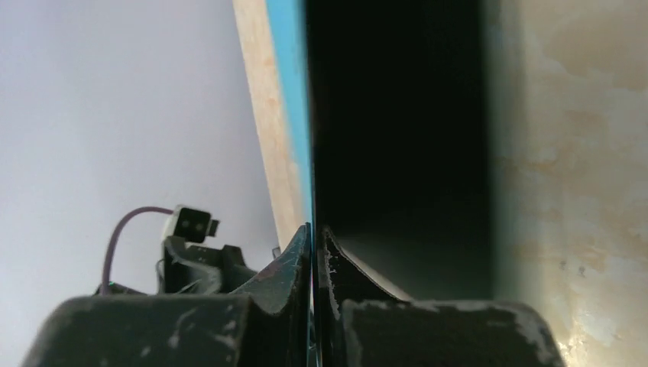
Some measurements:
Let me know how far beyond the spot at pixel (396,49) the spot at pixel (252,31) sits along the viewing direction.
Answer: 0.287 meters
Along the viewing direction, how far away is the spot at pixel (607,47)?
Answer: 0.099 meters
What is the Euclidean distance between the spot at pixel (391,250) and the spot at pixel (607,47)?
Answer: 0.164 meters
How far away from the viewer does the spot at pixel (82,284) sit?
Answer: 0.601 meters
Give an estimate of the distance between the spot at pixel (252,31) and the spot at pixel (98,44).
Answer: 0.263 meters
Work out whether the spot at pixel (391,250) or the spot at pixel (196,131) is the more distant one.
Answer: the spot at pixel (196,131)
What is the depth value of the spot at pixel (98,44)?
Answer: 0.522 meters
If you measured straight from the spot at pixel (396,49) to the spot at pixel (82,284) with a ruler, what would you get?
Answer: 0.690 meters
